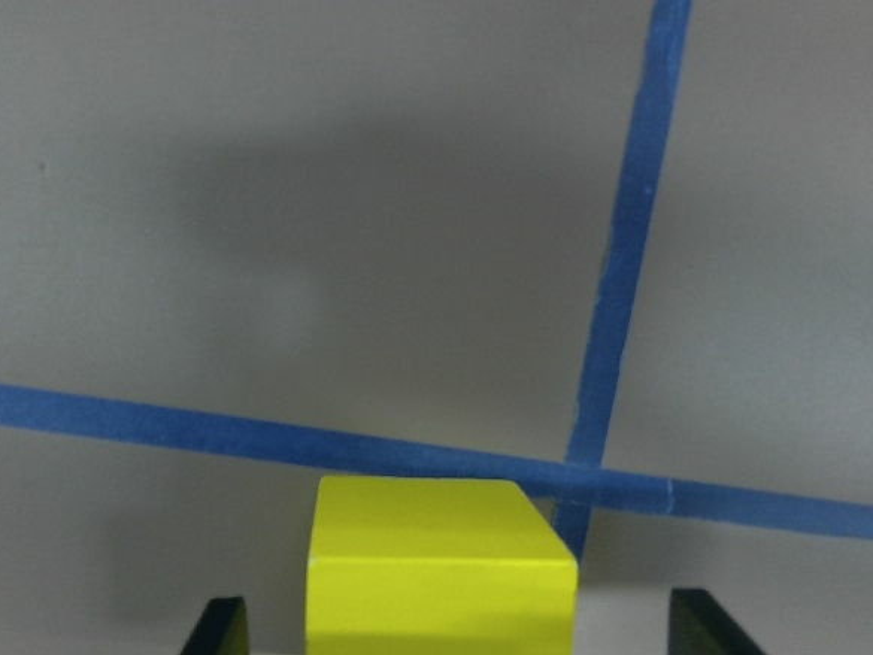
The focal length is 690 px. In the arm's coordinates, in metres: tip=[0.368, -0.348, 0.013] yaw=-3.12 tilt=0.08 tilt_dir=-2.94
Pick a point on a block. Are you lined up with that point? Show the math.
Block: at (439, 596)
Spot straight below the gripper: (453, 608)
Offset right in the image: about -0.008 m
Offset up in the image: about 0.019 m
Image right, in the arm's axes = (cos(yaw), sin(yaw)) = (cos(-3.12), sin(-3.12)) = (-1.000, -0.022)
Image up, in the arm's axes = (-sin(yaw), cos(yaw)) = (0.022, -1.000)
Move = offset right * image right + offset up * image up = -0.008 * (-1.000, -0.022) + 0.019 * (0.022, -1.000) = (0.008, -0.019) m
New position = tip + move = (0.368, -0.348) + (0.008, -0.019) = (0.376, -0.367) m
Length of the move = sqrt(0.008^2 + (-0.019)^2) = 0.021 m
Lined up (within 0.02 m)? 0.021 >= 0.02, so no
